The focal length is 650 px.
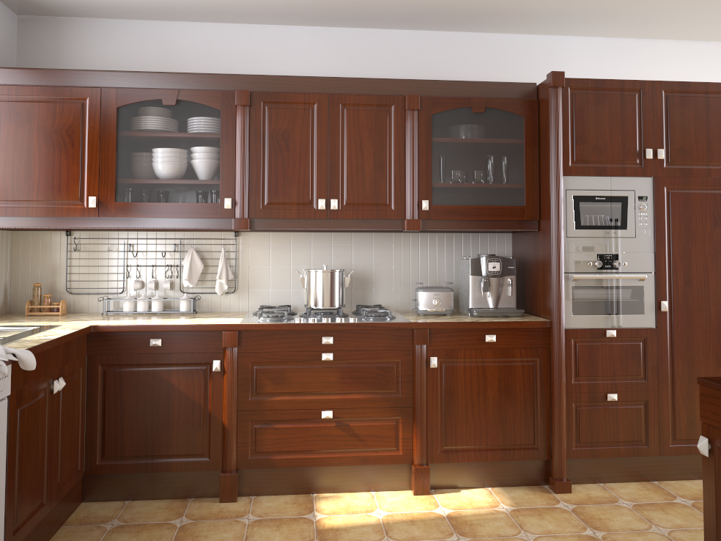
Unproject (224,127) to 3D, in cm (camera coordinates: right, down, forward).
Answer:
(-67, -70, 316)

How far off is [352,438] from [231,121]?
164 centimetres

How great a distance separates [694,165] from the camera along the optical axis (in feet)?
10.8

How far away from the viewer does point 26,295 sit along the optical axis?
3539mm

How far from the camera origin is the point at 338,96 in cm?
321

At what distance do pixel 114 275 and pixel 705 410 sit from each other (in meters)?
2.92

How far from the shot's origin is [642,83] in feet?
10.6

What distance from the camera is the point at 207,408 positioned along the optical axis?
3.08 m

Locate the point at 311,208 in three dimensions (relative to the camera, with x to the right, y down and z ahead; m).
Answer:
(-0.24, -0.31, 3.22)

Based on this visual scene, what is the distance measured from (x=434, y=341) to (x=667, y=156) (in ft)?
5.02

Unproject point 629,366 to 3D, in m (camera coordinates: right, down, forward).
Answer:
(1.34, 0.47, 3.27)

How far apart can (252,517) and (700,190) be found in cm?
268

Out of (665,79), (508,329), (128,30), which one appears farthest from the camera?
(665,79)

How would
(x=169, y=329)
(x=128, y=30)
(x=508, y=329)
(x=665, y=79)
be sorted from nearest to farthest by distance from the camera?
1. (x=169, y=329)
2. (x=508, y=329)
3. (x=128, y=30)
4. (x=665, y=79)

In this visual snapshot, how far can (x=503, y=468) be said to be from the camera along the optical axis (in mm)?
3246

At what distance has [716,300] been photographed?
130 inches

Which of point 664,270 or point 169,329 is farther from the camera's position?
point 664,270

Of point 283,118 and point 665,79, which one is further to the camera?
point 665,79

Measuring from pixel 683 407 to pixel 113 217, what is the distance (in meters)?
2.97

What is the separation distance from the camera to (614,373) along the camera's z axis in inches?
129

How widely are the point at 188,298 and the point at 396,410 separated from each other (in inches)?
49.3

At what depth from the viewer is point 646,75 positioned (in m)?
3.84

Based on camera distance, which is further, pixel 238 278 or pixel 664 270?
pixel 238 278
